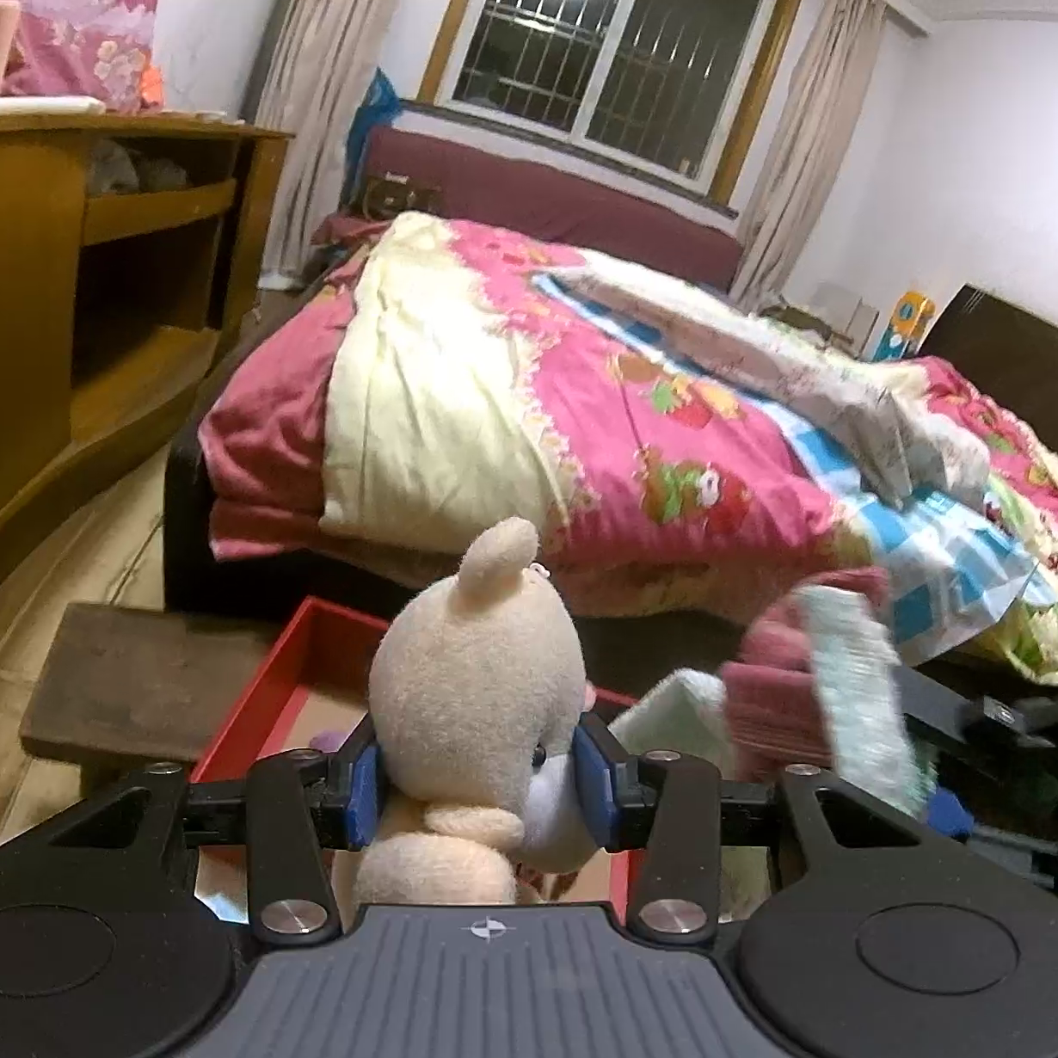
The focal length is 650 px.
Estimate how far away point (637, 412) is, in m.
0.533
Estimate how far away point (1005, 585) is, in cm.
57.8
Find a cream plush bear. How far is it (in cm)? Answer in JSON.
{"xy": [481, 690], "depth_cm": 11.4}
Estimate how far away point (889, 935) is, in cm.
5.1
